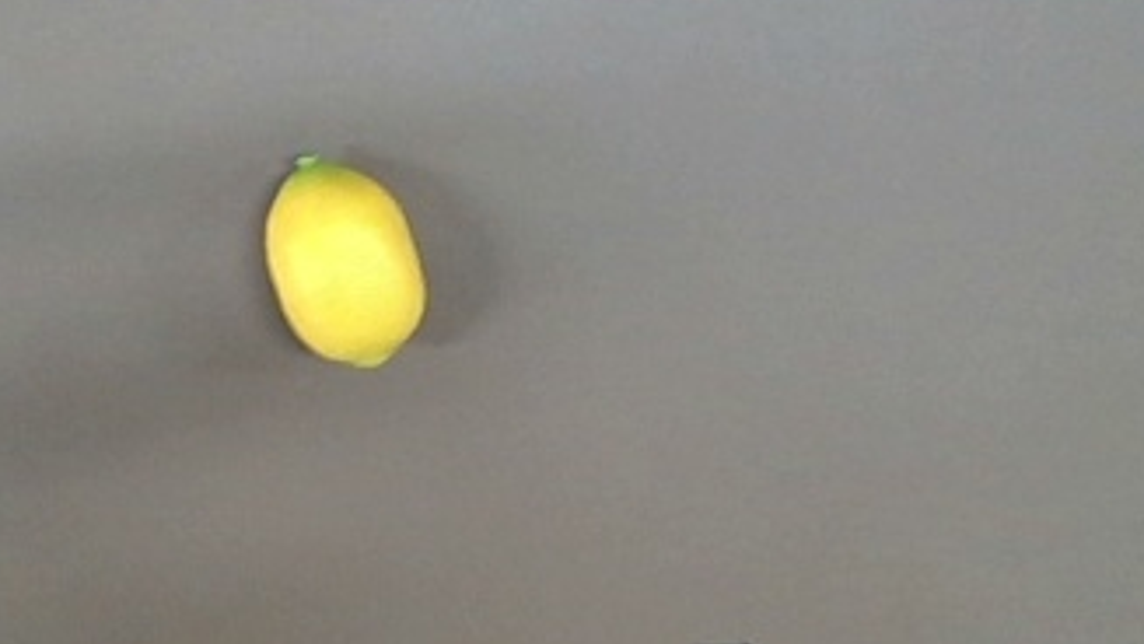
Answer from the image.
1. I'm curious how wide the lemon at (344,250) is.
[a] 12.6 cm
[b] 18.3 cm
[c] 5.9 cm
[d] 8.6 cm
[c]
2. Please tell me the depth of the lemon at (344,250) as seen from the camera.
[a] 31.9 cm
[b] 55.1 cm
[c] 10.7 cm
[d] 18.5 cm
[b]
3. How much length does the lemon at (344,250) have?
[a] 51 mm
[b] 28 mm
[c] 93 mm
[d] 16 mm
[c]
